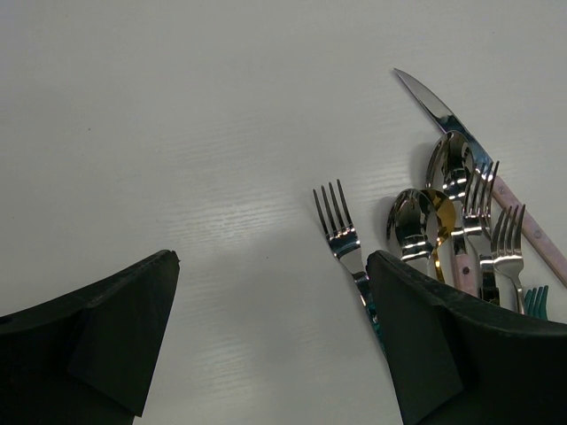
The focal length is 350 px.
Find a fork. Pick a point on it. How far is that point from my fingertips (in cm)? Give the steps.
Where the fingertips would meet: pixel (272, 255), depth ≈ 14.9 cm
Fork: pixel (507, 241), depth ≈ 27.6 cm
Ahead = object depth - fingertip depth = 27.6 - 14.9 = 12.7 cm
Right of the fingertips ≈ 18.4 cm
Down from the fingertips ≈ 0.3 cm
Distance = sqrt(ahead^2 + right^2 + down^2) = sqrt(12.7^2 + 18.4^2 + 0.3^2) = 22.4 cm
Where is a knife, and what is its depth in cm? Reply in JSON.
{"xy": [439, 112], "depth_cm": 28.2}
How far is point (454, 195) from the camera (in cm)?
26.7
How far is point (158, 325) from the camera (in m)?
0.128
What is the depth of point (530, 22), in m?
0.291
